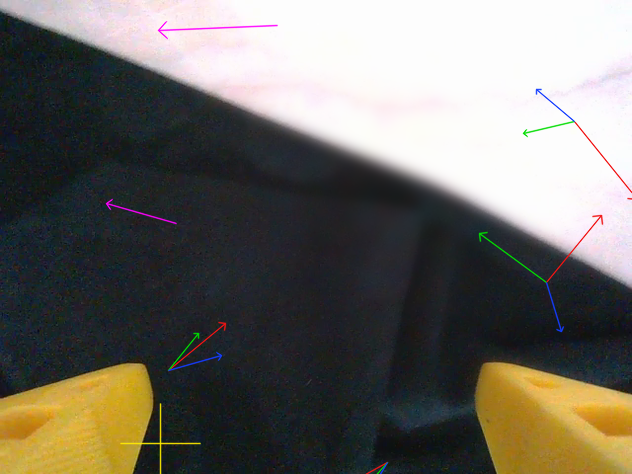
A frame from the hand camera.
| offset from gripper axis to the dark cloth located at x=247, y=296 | 0.8 inches to the left, then 0.1 inches up |
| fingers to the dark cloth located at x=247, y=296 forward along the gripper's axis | 1.4 inches |
